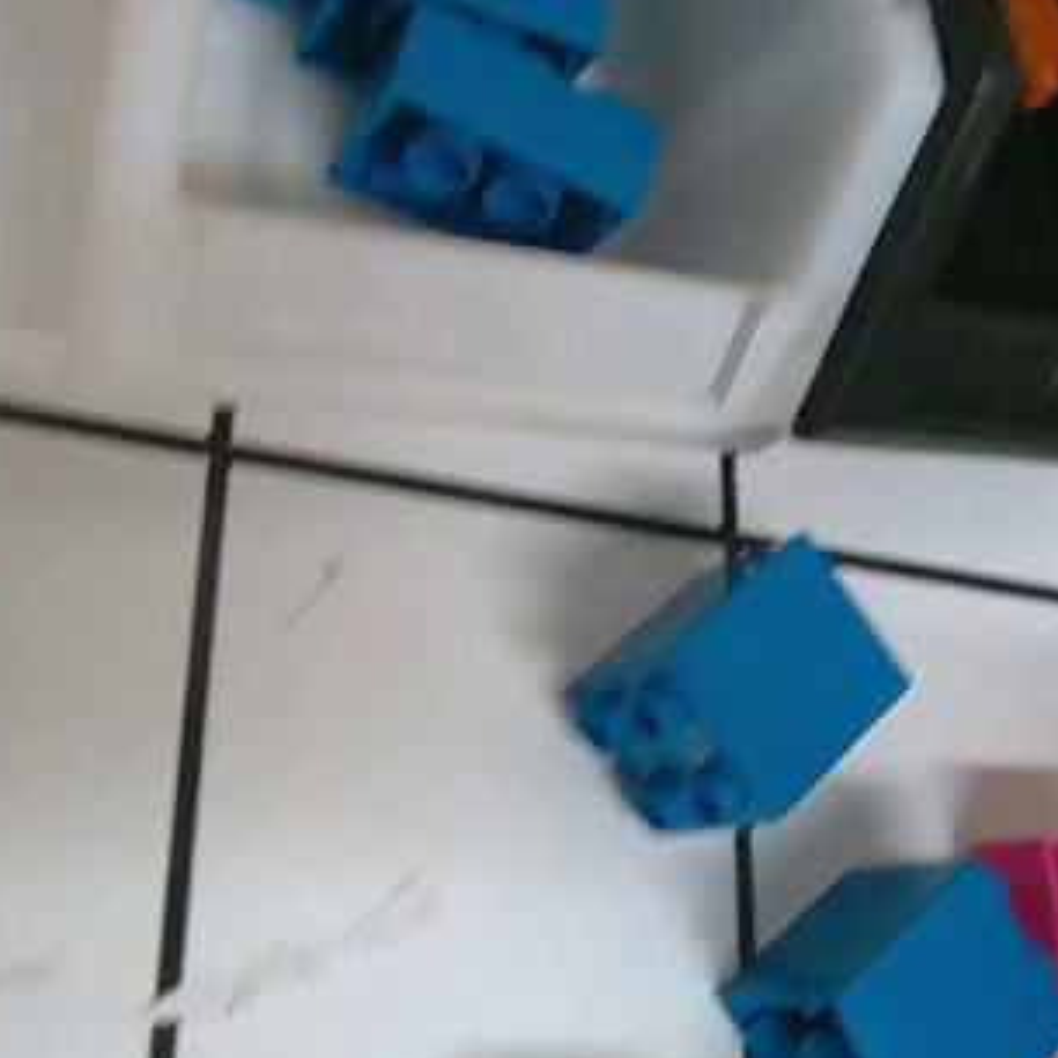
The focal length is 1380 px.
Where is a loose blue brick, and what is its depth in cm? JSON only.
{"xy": [740, 688], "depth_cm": 21.5}
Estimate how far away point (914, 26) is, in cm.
20.7
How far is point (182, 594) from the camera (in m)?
0.216
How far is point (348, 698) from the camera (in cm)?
22.1
